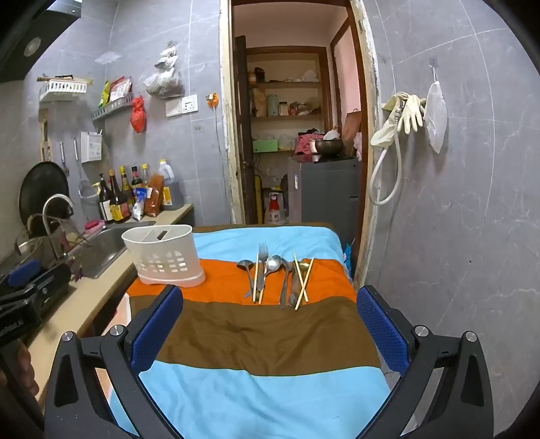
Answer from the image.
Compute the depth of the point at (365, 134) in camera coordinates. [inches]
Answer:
In this image, the depth of the point at (365, 134) is roughly 36.8 inches.
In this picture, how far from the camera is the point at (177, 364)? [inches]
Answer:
The photo places the point at (177, 364) at a depth of 9.7 inches.
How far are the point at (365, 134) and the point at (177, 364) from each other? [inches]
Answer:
The vector from the point at (365, 134) to the point at (177, 364) has a length of 46.4 inches.
